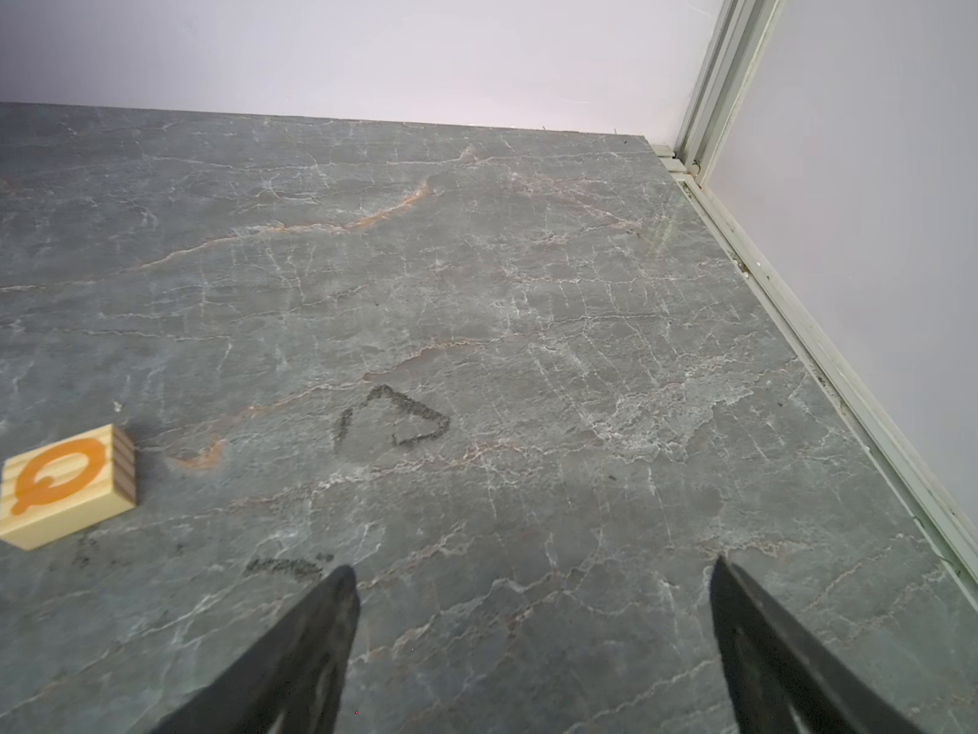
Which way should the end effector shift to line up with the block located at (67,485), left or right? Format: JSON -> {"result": "left"}
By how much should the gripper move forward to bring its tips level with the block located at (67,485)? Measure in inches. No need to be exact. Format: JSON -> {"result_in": 2}
